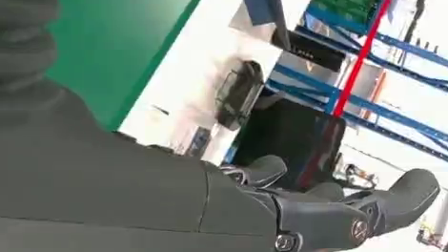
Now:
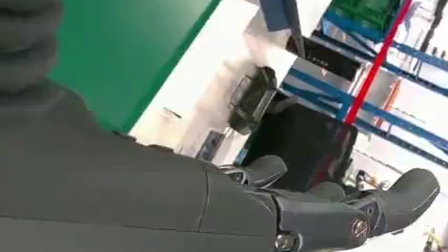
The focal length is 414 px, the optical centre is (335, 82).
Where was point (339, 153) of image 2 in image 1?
[328, 147]
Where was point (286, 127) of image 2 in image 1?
[274, 122]
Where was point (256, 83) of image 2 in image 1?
[243, 77]
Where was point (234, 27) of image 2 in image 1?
[217, 21]
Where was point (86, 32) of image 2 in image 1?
[69, 29]
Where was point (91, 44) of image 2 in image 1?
[74, 41]
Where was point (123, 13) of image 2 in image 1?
[106, 9]
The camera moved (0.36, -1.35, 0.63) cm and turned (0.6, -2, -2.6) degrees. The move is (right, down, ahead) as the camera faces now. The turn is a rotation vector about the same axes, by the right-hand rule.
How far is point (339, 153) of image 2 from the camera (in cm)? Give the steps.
Match in image 1: (328, 147)
Lens distortion: small
Corrected for the turn = (328, 147) rotated by (-0.6, 2, 2.6) degrees = (339, 151)
Parallax in y = 151 - 153 = -2 px, too small to triangulate
Depth: about 222.5 cm
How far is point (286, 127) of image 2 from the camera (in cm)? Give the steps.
Match in image 1: (274, 122)
Lens distortion: small
Corrected for the turn = (274, 122) rotated by (-0.6, 2, 2.6) degrees = (287, 124)
Parallax in y = 124 - 127 = -3 px, too small to triangulate
Depth: about 215.6 cm
